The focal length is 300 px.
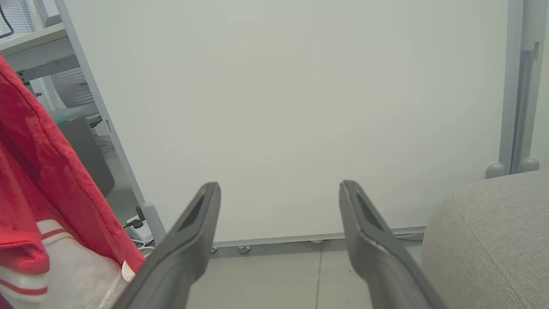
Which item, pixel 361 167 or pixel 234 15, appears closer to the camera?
pixel 234 15

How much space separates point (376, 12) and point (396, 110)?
0.706 ft

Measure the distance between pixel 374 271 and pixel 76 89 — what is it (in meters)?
2.707

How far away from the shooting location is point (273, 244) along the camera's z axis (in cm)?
96.8

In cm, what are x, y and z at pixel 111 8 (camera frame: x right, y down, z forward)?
(-37.8, -33.9, 68.5)

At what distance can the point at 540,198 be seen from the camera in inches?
13.93

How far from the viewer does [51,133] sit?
190 mm

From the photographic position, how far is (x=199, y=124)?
764 millimetres

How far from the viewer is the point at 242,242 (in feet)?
2.925

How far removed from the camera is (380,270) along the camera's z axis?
0.073m

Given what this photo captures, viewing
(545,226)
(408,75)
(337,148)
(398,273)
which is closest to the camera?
(398,273)

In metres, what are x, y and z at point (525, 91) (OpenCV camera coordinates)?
(0.543, -0.136, 0.622)

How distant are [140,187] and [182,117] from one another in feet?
0.891

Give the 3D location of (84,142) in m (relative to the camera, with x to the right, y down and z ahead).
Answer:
(-1.089, -0.066, 1.674)

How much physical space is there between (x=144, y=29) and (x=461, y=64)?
712 millimetres

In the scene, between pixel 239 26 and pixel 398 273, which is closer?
pixel 398 273

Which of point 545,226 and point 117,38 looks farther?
point 117,38

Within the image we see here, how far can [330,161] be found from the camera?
0.749 m

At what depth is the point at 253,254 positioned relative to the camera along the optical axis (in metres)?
0.942

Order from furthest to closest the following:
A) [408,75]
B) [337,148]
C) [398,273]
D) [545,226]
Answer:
[337,148] → [408,75] → [545,226] → [398,273]

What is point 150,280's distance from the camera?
0.067 m

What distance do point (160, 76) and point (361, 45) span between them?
18.91 inches

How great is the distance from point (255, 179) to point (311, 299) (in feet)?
1.110
